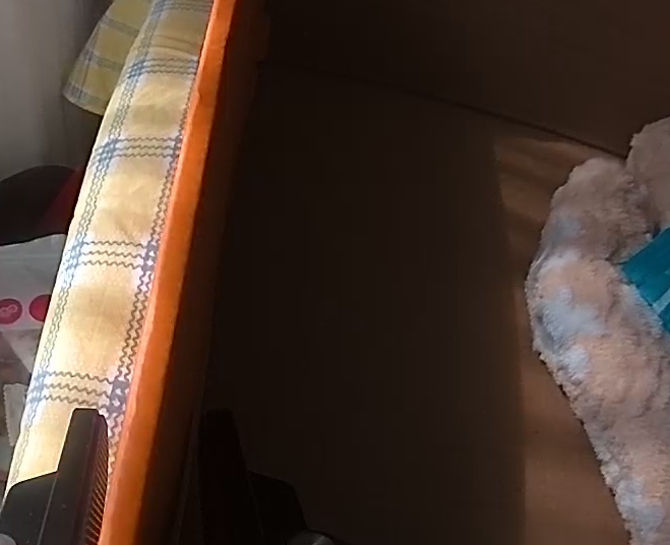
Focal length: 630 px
- Out of the surface at (436, 456) and the surface at (553, 87), which is closer in?
= surface at (436, 456)
- Out of the surface at (352, 206) and the surface at (655, 99), which is closer in?
= surface at (352, 206)
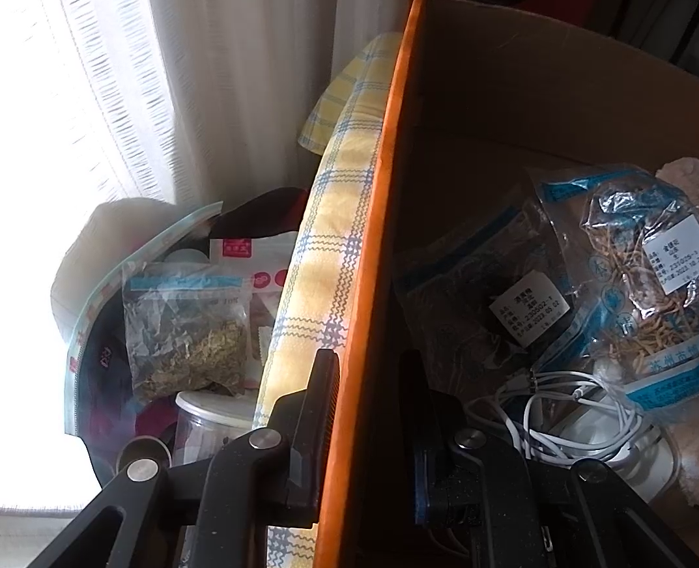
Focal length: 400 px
- Out of the surface at (281, 49) and the surface at (398, 320), which is closer in?
= surface at (398, 320)
- Out of the surface at (690, 104) and the surface at (275, 96), which is closer in?
= surface at (690, 104)
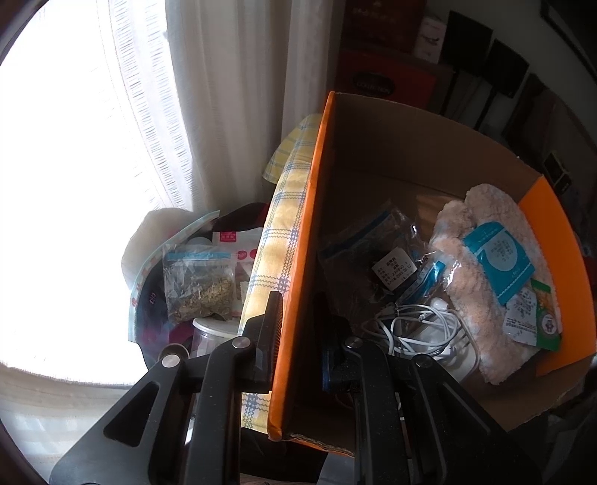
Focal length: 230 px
- Out of the surface at (131, 246) and the surface at (215, 239), which is closer in?
= surface at (131, 246)
- Out of the surface at (286, 210) and the surface at (265, 382), which is closer in?
= surface at (265, 382)
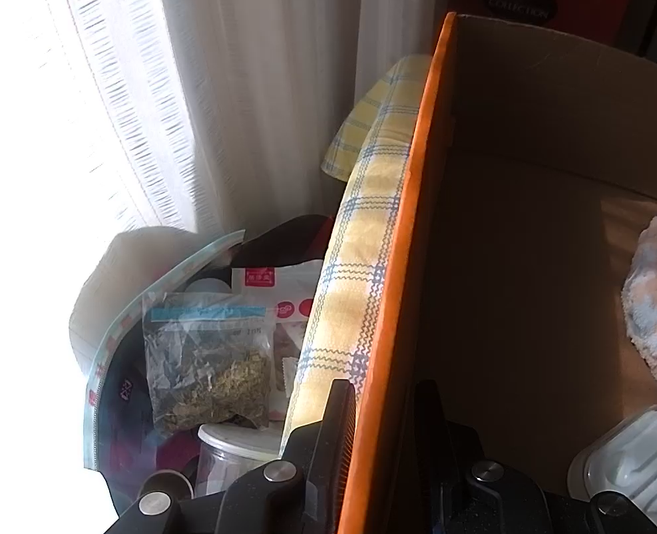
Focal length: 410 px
- Out of the surface at (433, 43) and the surface at (480, 508), which is closer in?
= surface at (480, 508)
- Out of the surface at (113, 289) and the surface at (318, 489), which is closer in?
= surface at (318, 489)
